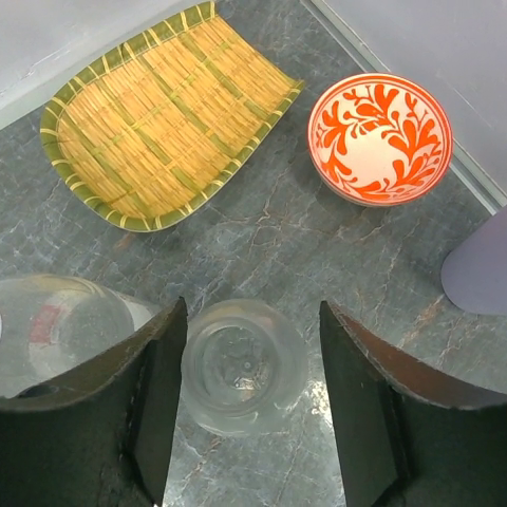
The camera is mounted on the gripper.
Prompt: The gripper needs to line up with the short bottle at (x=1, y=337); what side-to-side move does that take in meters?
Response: Left: 0.091 meters

